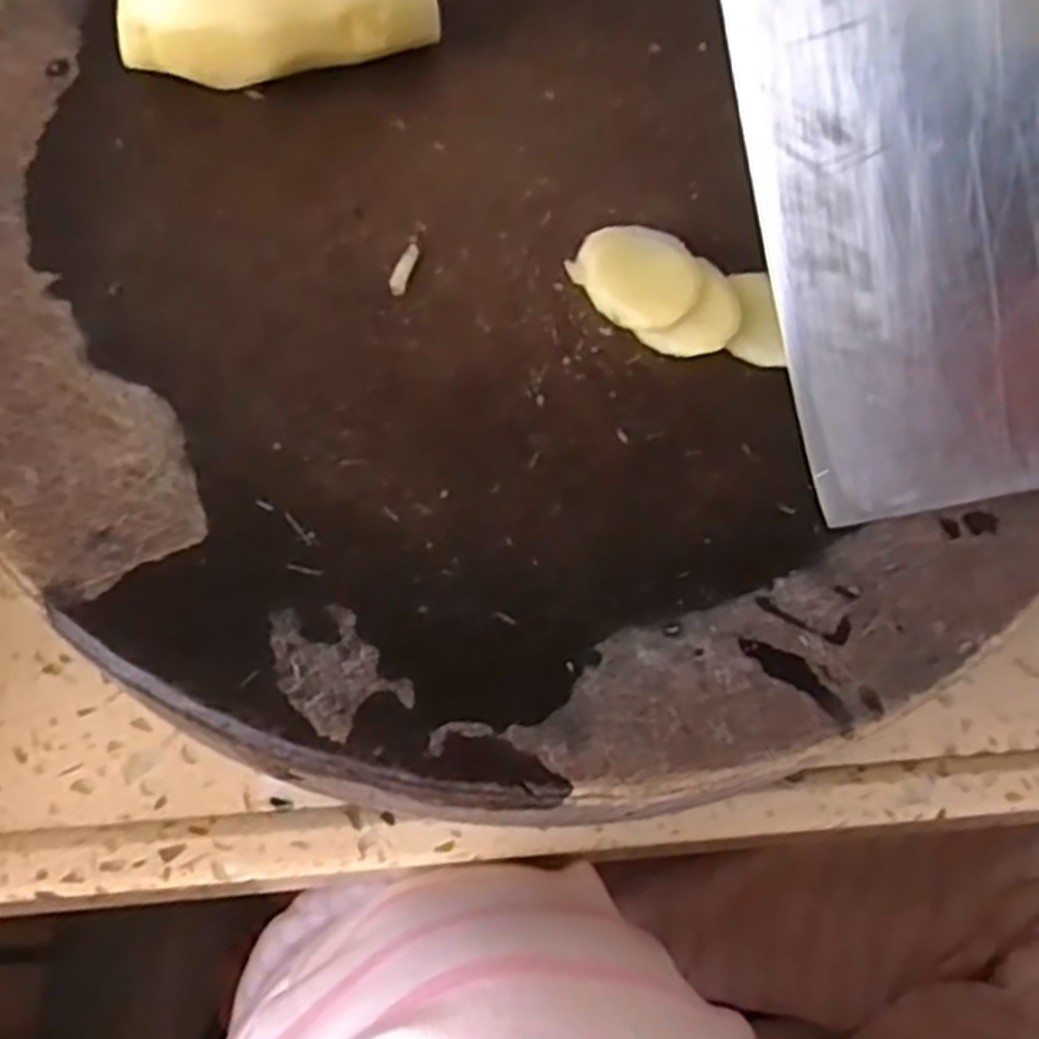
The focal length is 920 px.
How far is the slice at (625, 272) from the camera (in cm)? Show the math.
Endpoints: (565, 269), (700, 269)
Actual size ≈ 3.5 cm
Size in pixels = 700 − 565 = 135 px
Depth = focal length × actual size ÷ size in pixels = 920 × 3.5 ÷ 135 = 23.9 cm
